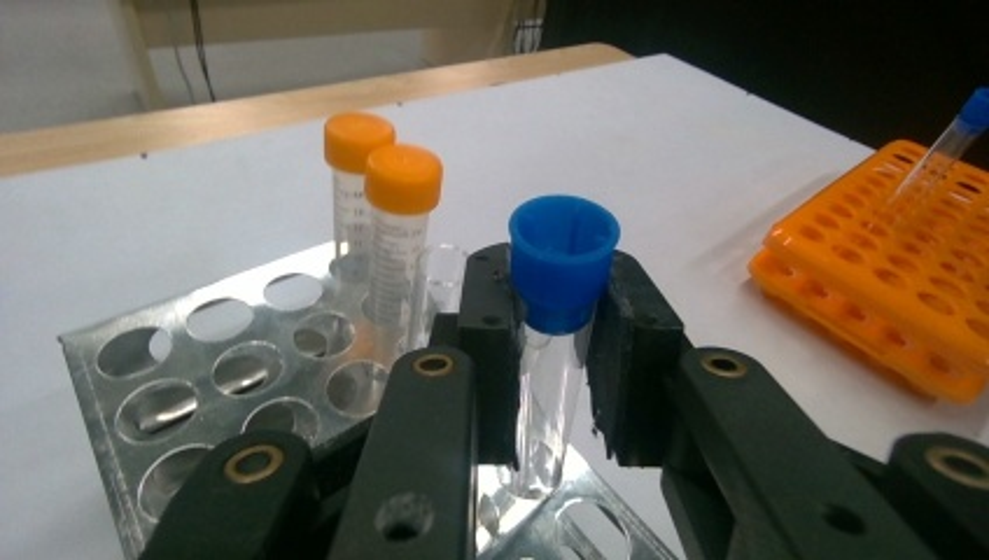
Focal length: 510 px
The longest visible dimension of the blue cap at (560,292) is 0.026m.
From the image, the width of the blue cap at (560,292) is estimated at 0.017m.
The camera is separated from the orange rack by 0.276m.
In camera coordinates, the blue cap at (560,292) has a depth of 0.089m.
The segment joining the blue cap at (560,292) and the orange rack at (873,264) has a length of 0.272m.
